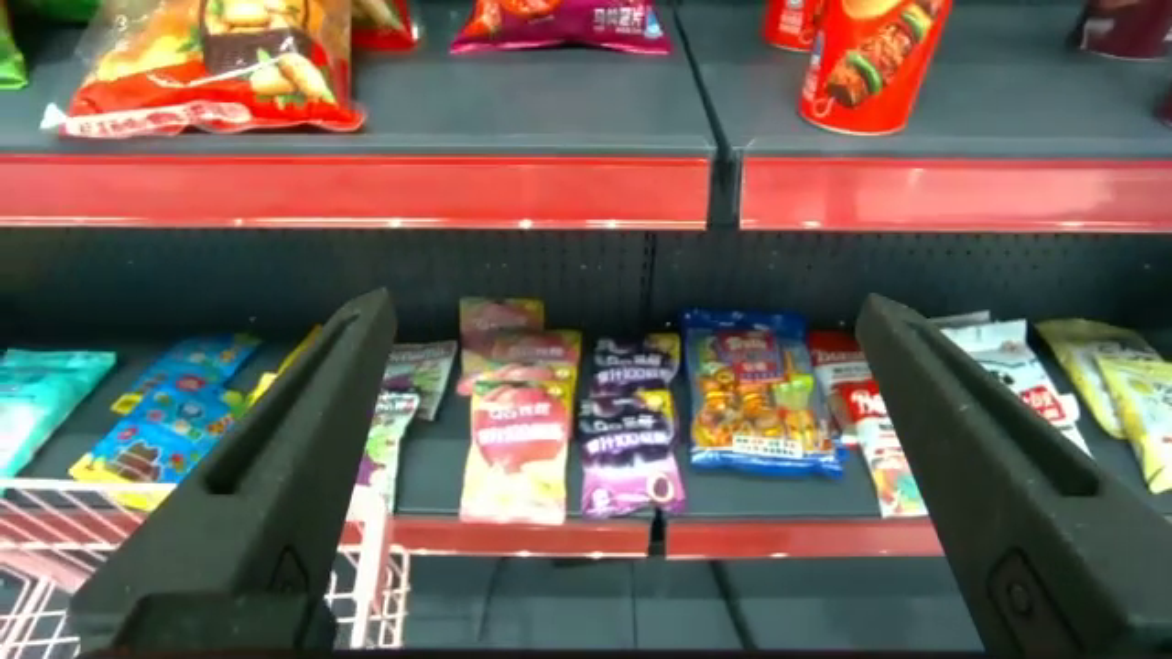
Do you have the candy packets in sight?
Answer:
yes
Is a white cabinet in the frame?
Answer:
no
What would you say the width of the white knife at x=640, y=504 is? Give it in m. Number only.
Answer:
no white knife visible
